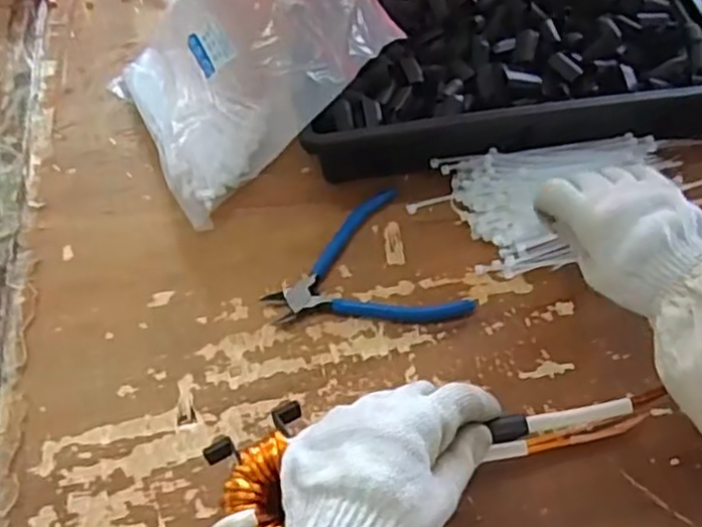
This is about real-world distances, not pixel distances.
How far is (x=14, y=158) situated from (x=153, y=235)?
0.155 metres

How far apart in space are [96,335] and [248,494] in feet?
0.630

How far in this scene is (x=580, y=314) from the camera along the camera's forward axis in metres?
0.514

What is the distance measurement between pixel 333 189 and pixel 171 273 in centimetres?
14.6

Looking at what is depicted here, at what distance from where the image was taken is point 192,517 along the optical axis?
17.70 inches

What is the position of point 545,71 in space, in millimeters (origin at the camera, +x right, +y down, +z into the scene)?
(163, -160, 588)

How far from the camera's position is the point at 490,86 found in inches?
23.16

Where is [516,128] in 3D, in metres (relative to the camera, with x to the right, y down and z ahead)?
(0.135, -0.110, 0.575)

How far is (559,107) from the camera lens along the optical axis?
56.8cm

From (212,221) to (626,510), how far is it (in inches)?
14.81

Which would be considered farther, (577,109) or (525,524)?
(577,109)

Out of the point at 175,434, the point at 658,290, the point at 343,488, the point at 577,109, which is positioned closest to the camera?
the point at 343,488

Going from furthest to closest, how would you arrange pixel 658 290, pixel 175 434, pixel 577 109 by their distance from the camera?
pixel 577 109, pixel 175 434, pixel 658 290

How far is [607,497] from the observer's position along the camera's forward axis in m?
0.432

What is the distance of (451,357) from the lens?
501 mm

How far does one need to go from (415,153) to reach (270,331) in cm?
18.7

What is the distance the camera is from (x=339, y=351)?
51.2 cm

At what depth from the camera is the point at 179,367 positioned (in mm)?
512

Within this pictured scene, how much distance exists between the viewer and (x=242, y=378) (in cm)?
50.4

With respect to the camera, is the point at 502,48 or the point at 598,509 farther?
the point at 502,48

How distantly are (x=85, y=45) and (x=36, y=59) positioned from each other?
45mm

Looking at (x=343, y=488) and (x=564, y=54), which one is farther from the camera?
(x=564, y=54)

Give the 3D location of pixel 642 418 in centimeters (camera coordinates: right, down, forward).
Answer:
(19.8, 10.6, 46.2)
